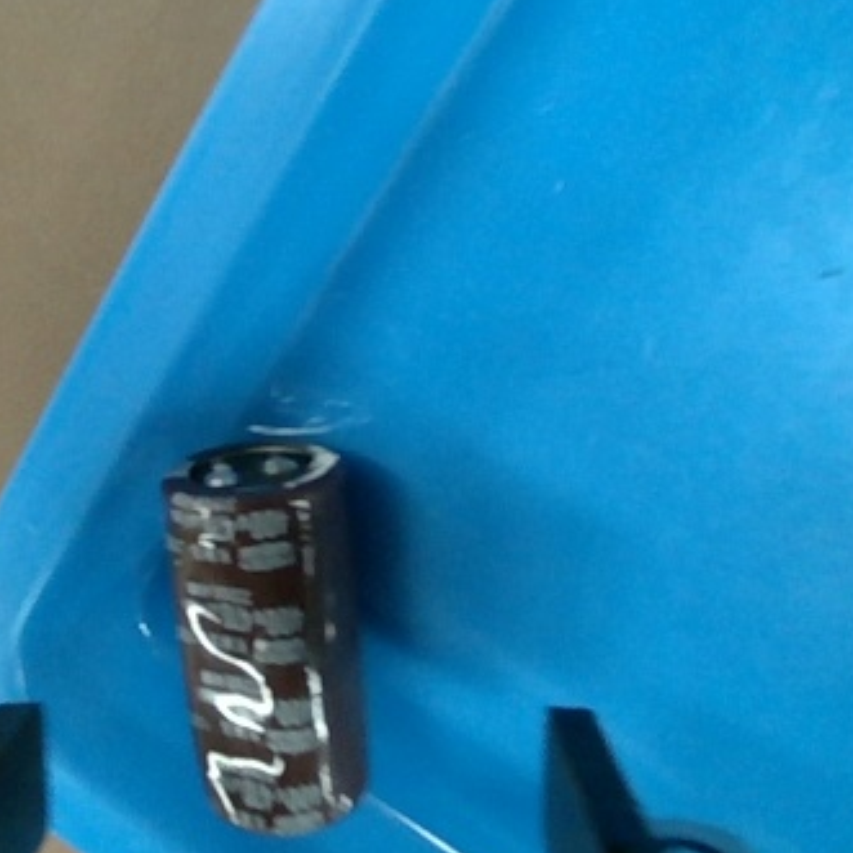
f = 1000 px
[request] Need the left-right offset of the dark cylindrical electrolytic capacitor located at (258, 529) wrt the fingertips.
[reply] left 0.4 cm
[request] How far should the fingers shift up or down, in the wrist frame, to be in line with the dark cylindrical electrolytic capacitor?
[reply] up 4.4 cm
